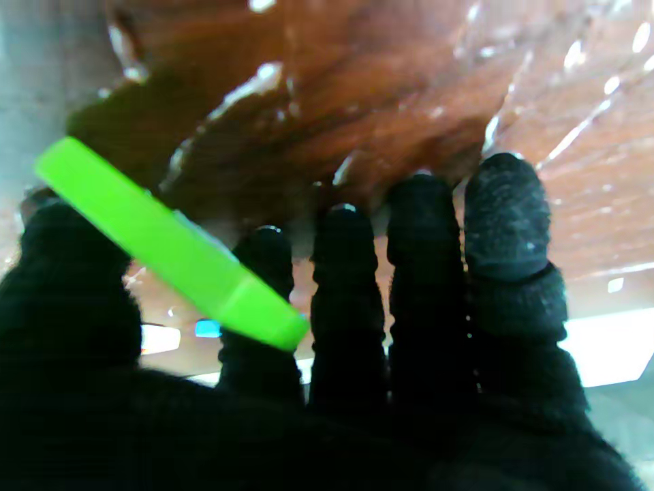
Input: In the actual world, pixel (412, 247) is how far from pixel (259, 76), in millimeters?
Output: 52
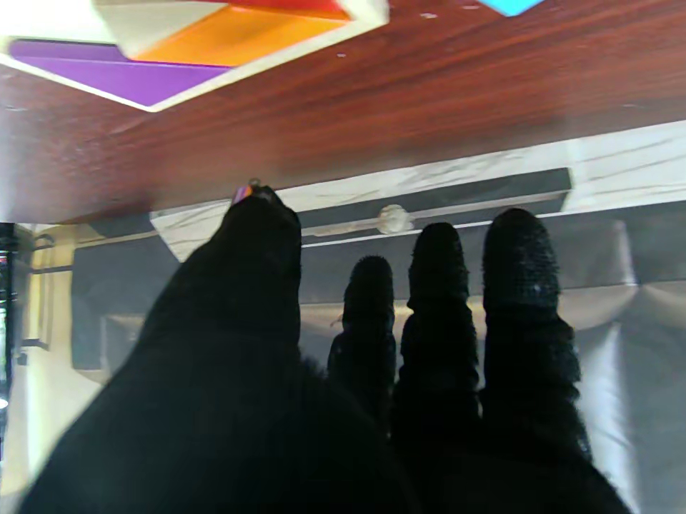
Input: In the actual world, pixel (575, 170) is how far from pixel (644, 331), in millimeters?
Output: 176
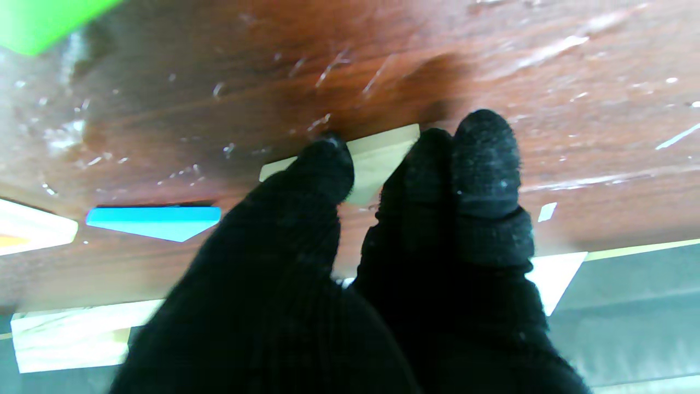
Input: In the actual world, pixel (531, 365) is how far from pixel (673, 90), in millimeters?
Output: 113
